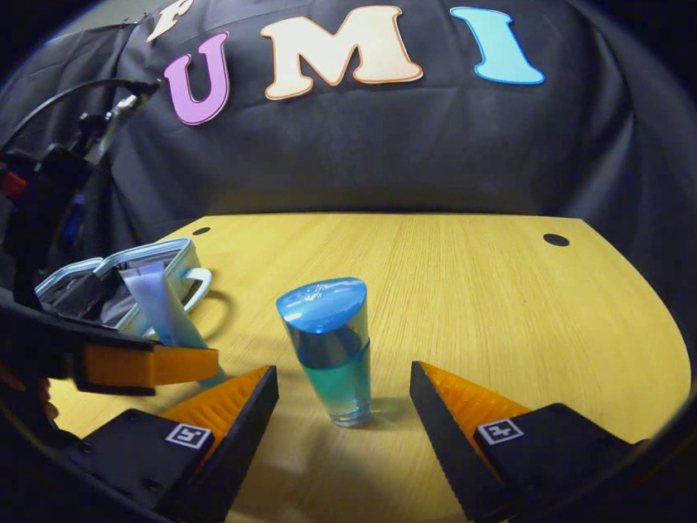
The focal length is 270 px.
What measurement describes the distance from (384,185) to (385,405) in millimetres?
523

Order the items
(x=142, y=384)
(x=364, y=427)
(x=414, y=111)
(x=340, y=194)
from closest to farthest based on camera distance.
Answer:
(x=142, y=384) < (x=364, y=427) < (x=414, y=111) < (x=340, y=194)

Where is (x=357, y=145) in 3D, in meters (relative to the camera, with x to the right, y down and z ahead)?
(0.022, -0.299, 0.550)

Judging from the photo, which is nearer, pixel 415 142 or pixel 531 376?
pixel 531 376

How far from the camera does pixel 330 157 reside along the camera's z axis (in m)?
0.580

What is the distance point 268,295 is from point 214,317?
0.298 feet

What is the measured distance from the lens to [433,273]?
382mm

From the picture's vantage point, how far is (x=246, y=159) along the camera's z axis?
626mm

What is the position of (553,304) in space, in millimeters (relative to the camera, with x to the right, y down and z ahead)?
(273, 67, 271)

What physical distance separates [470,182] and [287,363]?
548 millimetres

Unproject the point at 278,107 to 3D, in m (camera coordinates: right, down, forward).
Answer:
(-0.172, -0.430, 0.533)

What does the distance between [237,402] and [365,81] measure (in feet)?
2.122

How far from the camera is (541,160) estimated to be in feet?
1.488

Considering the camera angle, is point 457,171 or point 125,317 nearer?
point 125,317

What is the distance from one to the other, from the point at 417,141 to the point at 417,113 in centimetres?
7.3

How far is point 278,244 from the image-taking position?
20.73 inches

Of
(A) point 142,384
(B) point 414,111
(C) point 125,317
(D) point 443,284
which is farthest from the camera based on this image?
(B) point 414,111

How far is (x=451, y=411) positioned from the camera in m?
0.092

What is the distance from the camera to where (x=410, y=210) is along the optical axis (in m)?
0.610

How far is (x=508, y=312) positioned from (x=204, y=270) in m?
0.424

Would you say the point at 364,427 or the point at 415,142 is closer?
the point at 364,427

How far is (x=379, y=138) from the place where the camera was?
1.741 feet

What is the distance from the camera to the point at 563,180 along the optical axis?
18.14 inches
